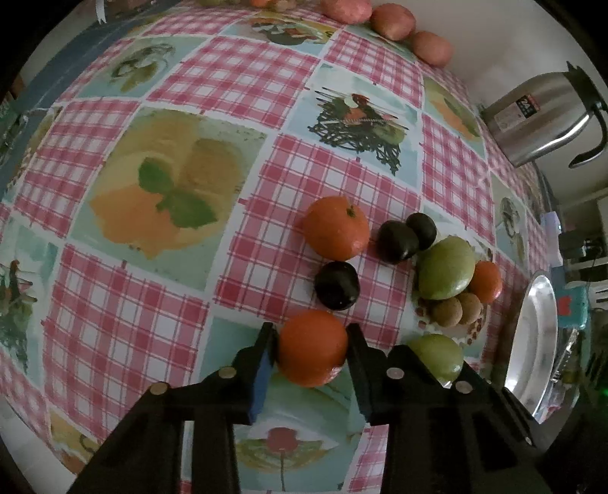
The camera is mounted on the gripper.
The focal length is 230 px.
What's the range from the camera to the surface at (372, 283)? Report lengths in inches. 5.8 inches
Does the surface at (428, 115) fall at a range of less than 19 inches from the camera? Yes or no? yes
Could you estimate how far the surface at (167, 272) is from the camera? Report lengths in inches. 4.5 inches
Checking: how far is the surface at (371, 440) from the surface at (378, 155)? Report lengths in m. 0.219 meters
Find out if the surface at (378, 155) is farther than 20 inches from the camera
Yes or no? no
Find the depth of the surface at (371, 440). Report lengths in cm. 13.1 centimeters
